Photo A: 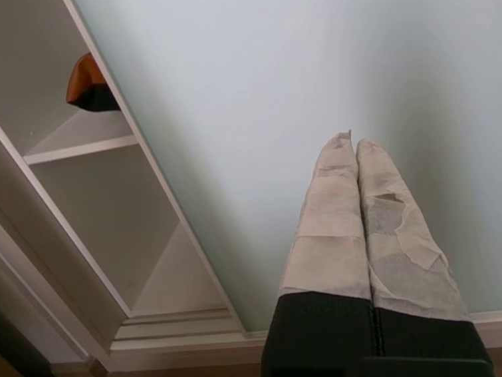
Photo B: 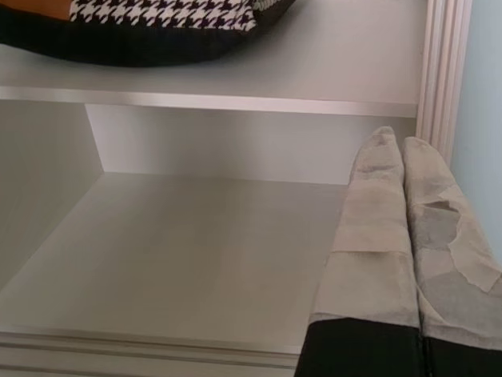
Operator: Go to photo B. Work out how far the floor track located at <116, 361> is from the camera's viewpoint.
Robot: about 934 mm
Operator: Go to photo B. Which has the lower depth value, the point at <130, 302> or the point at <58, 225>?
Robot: the point at <130, 302>
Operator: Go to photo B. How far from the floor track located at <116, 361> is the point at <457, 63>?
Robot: about 751 mm
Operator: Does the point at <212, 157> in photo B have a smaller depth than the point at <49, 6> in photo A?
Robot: no
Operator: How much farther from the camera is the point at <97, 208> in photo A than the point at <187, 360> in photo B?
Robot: 169 mm
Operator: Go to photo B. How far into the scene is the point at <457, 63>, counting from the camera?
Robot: about 460 mm
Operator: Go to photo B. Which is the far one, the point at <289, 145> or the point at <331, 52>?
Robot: the point at <289, 145>
